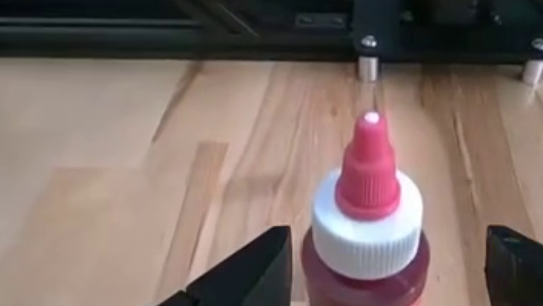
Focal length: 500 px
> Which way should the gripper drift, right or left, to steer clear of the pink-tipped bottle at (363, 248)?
left
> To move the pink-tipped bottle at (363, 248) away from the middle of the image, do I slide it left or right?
right
